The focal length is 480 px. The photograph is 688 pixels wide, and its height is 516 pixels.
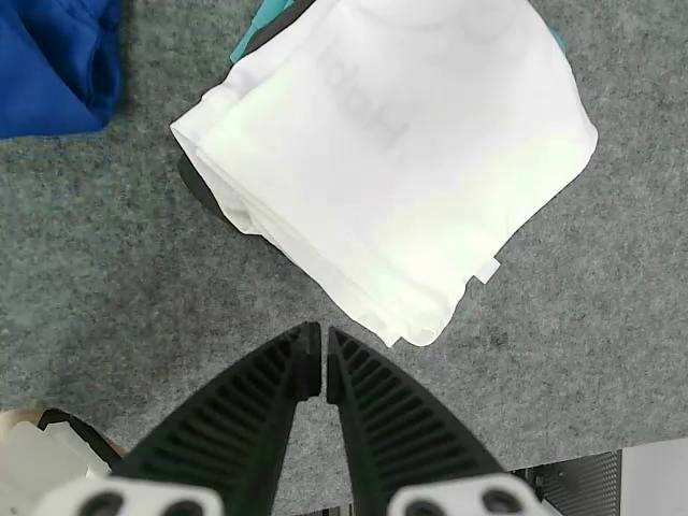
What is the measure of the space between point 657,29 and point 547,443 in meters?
0.295

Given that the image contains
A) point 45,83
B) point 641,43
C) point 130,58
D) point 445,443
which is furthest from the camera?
point 641,43

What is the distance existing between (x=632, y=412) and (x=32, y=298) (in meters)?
0.413

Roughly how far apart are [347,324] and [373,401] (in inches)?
7.61

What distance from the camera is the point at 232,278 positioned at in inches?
10.65

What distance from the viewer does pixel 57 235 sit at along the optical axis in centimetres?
24.2

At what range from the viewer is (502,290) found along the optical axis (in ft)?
1.058

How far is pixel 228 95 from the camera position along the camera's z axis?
206 mm

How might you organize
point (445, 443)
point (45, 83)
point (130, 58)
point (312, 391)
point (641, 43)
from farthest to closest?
point (641, 43), point (130, 58), point (45, 83), point (312, 391), point (445, 443)

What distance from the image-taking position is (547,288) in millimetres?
333

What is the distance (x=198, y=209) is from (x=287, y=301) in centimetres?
7.2

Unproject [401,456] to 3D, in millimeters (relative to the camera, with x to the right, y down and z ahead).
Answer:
(8, 35, 87)

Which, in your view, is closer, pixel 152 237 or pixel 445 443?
pixel 445 443

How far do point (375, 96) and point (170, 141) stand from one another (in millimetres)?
108

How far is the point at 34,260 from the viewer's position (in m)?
0.241

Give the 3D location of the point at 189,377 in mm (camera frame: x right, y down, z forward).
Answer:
(-93, 67, 275)

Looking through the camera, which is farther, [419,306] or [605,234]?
[605,234]

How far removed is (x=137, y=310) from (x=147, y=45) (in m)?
0.134

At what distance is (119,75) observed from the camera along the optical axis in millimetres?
230

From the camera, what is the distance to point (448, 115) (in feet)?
0.750

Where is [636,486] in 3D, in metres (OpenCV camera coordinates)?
(0.544, 0.439, 0.933)

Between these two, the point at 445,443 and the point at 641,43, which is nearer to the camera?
the point at 445,443

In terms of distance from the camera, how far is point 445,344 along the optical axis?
31.9cm
